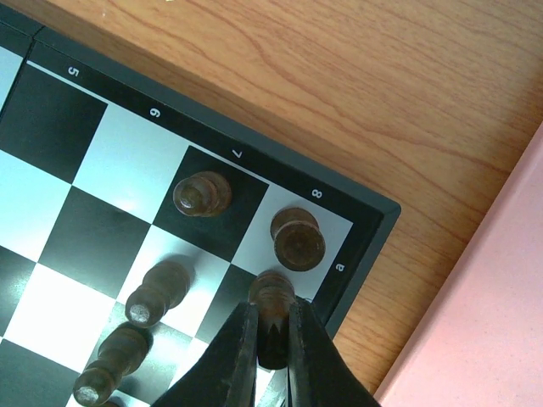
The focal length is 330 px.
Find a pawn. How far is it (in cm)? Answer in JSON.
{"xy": [163, 290], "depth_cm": 10.1}
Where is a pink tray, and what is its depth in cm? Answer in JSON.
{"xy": [472, 354], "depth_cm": 13.8}
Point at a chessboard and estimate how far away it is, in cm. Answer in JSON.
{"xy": [100, 142], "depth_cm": 11.6}
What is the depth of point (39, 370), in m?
0.123
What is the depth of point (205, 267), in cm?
12.0
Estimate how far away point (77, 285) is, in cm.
12.0
